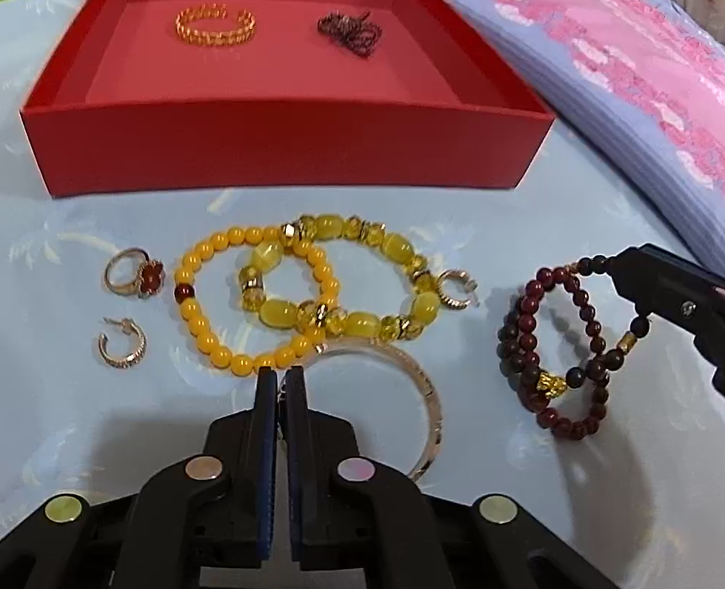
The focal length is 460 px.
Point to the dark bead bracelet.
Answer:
[562,350]

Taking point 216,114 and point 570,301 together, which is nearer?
point 216,114

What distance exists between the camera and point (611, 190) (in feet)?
0.894

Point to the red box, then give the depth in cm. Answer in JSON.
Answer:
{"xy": [281, 150], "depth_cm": 18.3}

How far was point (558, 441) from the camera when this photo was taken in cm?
16.5

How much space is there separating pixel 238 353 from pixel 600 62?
37.7 centimetres

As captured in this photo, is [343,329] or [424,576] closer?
[424,576]

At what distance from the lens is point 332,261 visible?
187mm

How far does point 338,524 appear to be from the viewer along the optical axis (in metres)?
0.071

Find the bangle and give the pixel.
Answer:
(418, 380)

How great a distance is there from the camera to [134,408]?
0.443 feet

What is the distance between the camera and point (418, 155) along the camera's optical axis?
204 millimetres

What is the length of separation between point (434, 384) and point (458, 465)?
0.105 ft

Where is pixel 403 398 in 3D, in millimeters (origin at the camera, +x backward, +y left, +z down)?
(-162, -16, 37)

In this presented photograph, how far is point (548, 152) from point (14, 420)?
12.66 inches

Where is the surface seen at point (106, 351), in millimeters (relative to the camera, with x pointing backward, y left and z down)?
(-142, 89, 22)

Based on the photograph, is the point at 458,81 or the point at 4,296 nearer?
the point at 4,296

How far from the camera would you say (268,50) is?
27.4 centimetres

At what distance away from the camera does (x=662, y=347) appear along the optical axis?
0.676ft

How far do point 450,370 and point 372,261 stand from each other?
56 millimetres
